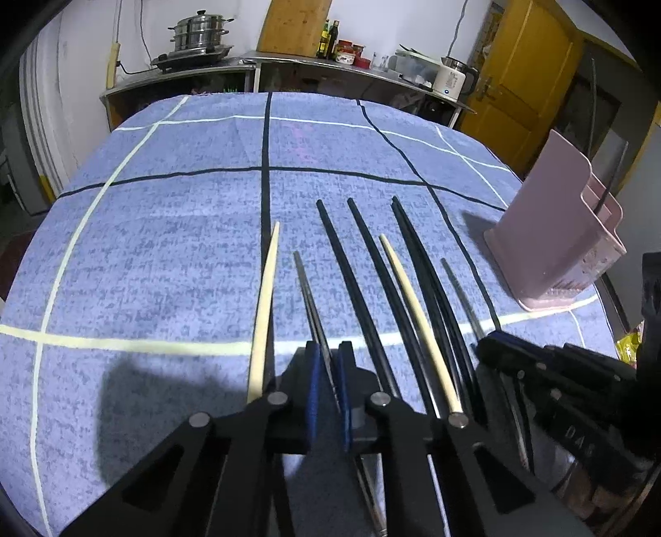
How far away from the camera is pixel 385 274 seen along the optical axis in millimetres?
164

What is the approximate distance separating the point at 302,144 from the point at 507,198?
0.323 m

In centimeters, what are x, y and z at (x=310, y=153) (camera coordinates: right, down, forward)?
(-1.7, -13.6, 23.9)

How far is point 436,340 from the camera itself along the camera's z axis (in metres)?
0.144

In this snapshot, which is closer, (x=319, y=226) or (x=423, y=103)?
(x=319, y=226)

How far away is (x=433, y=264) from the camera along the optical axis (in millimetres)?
181

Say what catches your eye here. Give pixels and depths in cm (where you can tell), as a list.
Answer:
- steamer pot [198, 32]
- kettle [450, 78]
- yellow door [525, 83]
- blue checked tablecloth [165, 247]: 14.0 cm
- holder [554, 215]

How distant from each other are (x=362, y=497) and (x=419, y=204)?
23.3 cm

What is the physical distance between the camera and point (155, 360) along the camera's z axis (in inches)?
4.03

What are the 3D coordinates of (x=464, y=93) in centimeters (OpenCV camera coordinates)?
(70.3, -97.1, 88.3)

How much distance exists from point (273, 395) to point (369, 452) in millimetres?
37

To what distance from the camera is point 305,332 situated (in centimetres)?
13.1

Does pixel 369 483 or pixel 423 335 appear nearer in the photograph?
pixel 369 483

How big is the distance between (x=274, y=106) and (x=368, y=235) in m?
0.297

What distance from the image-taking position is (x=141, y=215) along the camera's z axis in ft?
0.492

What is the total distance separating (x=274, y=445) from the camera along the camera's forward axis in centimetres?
6.5

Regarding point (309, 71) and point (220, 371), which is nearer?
point (220, 371)

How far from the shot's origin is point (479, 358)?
141 mm
